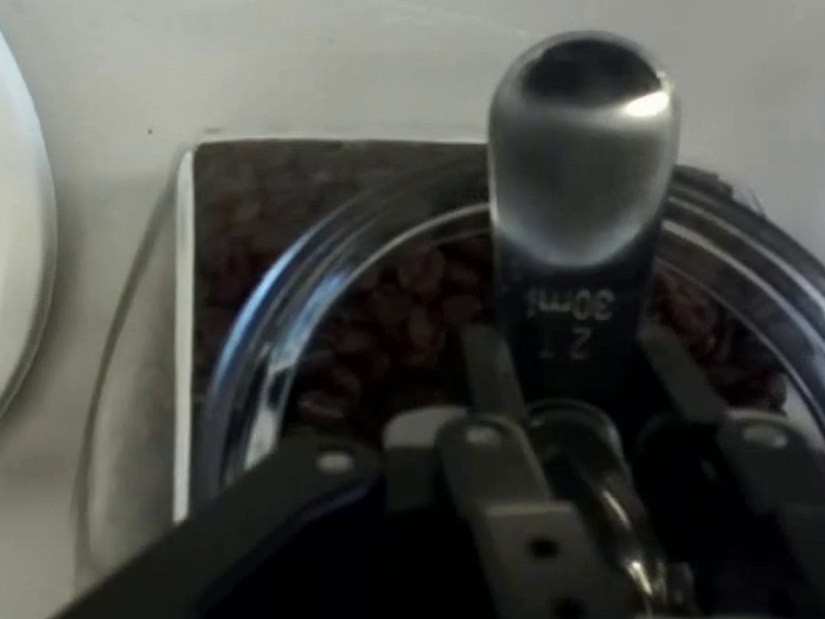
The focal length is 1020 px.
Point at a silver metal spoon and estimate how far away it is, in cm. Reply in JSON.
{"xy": [586, 124], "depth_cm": 15.3}
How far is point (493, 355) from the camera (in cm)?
15.3
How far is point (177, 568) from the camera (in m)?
0.10
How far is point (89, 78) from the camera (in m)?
0.26
